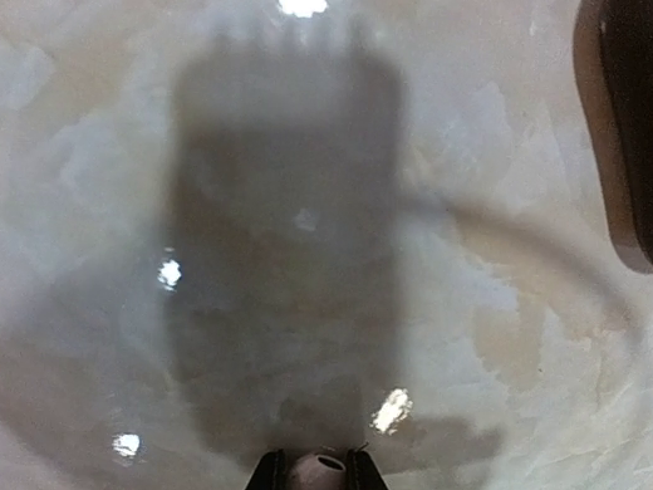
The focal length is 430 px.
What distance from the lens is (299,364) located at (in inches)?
3.23

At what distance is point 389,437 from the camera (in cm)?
9.2

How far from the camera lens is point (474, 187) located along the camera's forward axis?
0.234ft

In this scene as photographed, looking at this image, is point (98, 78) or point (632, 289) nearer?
point (98, 78)

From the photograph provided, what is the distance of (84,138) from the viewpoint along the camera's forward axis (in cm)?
6.3

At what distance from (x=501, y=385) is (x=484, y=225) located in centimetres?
4.0

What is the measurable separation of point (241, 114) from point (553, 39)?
5.5cm

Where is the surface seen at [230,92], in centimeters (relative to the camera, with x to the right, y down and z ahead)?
(-1.5, -2.4, 6.3)

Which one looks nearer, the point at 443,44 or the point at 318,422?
the point at 443,44

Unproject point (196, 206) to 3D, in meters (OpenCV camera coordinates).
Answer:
(-0.022, -0.006, 0.069)

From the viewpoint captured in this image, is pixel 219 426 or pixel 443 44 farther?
pixel 219 426

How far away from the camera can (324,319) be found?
0.079m

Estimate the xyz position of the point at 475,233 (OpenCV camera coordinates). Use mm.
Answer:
(27, -2, 74)

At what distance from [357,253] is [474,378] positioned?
0.134 feet

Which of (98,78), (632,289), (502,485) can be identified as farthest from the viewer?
(502,485)

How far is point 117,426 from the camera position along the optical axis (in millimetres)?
86

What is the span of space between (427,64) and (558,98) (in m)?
0.026

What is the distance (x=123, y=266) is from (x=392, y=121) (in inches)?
2.10

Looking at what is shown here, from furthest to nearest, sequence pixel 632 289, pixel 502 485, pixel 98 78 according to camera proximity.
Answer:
1. pixel 502 485
2. pixel 632 289
3. pixel 98 78

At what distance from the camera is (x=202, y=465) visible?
3.63 inches

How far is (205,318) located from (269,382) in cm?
1.9

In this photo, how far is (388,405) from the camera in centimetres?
8.8

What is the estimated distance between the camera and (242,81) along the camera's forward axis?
62 millimetres
